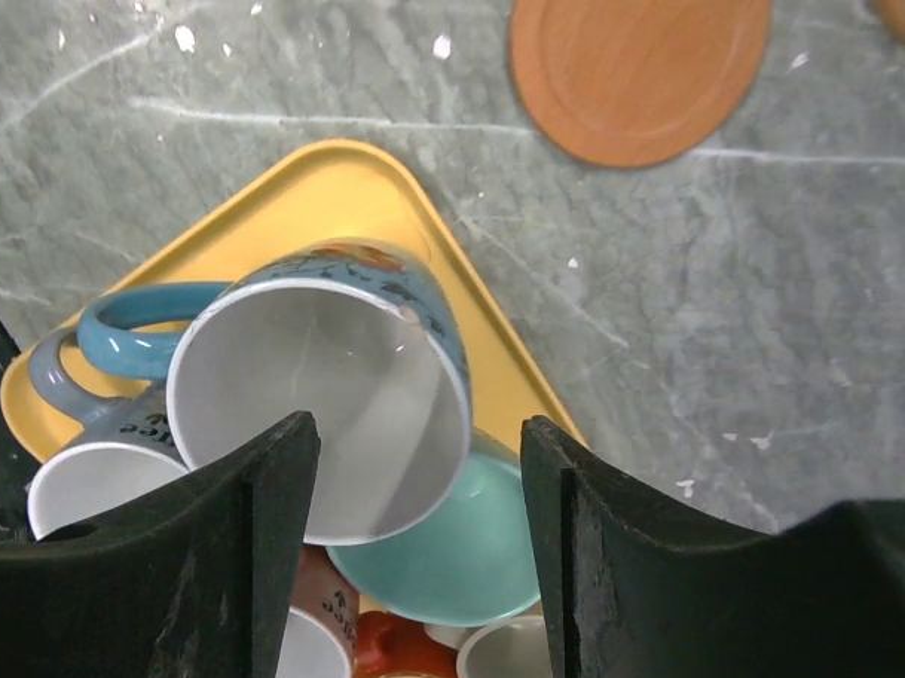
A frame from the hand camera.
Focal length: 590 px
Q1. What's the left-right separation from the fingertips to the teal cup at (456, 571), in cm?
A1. 1.0 centimeters right

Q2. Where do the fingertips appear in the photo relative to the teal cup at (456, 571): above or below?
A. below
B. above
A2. B

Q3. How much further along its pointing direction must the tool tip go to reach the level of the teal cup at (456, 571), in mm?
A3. 7 millimeters

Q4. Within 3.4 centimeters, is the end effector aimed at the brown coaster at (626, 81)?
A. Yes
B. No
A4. B

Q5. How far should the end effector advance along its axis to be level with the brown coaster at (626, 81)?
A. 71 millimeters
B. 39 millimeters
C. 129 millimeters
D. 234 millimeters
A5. C

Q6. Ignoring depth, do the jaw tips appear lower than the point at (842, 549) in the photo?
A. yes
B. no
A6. B

